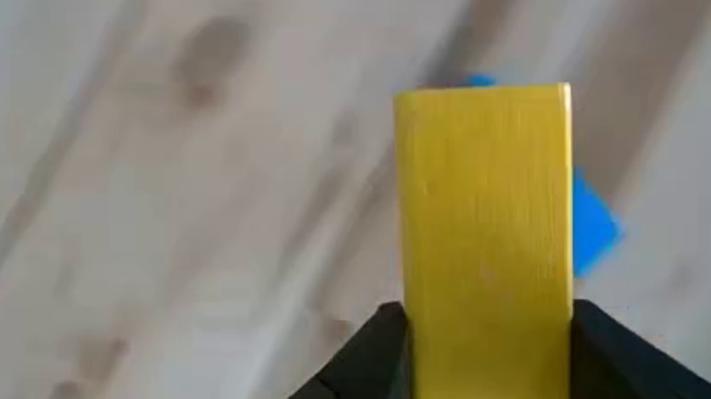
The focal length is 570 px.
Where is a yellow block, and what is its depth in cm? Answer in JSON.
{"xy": [485, 245], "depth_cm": 9.3}
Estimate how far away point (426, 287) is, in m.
0.094
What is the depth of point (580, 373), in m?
0.088
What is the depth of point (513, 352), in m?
0.095
